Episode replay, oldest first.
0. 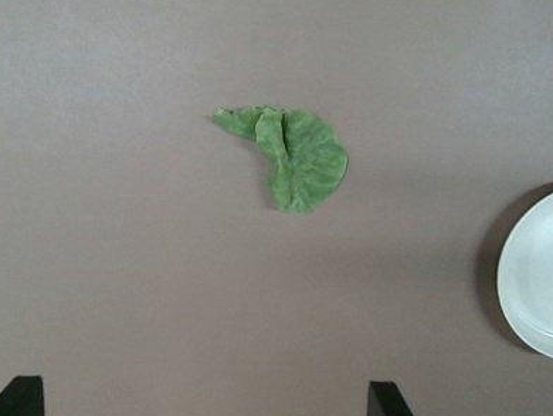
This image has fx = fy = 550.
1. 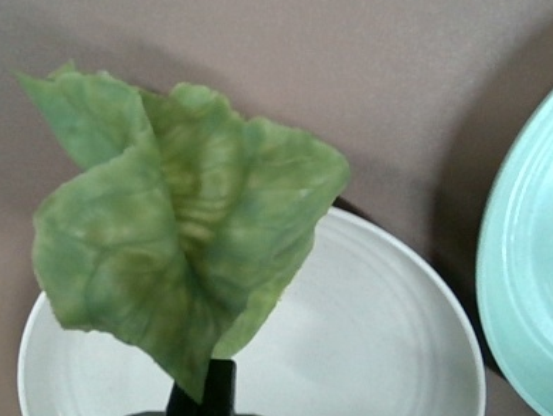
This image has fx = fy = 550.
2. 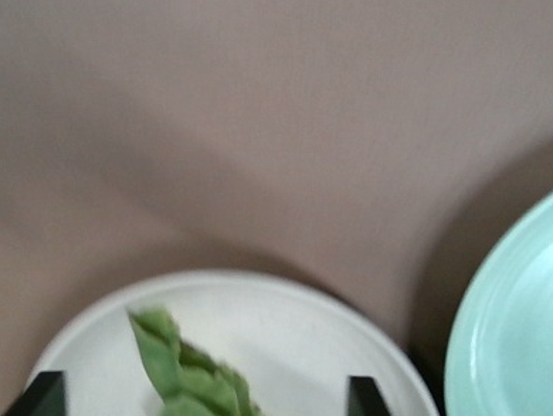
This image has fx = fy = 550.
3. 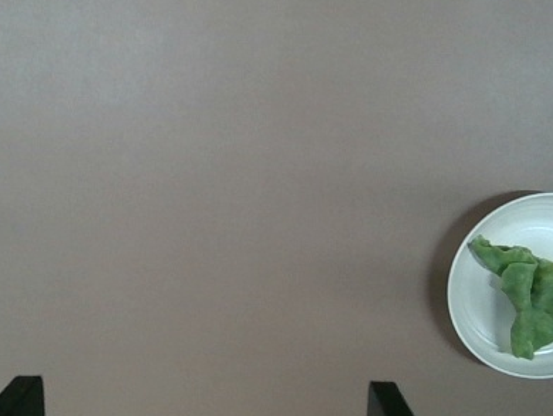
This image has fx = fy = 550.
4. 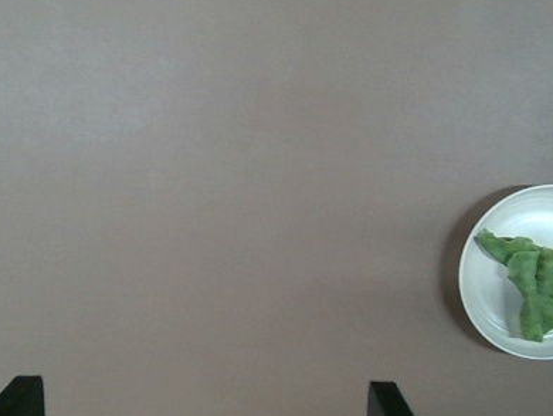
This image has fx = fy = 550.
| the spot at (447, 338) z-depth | 65.9 cm. |
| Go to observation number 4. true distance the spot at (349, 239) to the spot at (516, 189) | 19.8 cm. |
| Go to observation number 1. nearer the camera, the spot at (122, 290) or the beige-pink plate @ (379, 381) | The spot at (122, 290). |
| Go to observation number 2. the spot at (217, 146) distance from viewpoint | 24.4 cm. |
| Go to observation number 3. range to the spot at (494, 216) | 57.4 cm. |
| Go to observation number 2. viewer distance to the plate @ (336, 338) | 24.9 cm. |
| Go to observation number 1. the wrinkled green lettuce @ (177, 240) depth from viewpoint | 13.8 cm. |
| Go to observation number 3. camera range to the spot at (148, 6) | 54.9 cm. |
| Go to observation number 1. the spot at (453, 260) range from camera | 23.8 cm. |
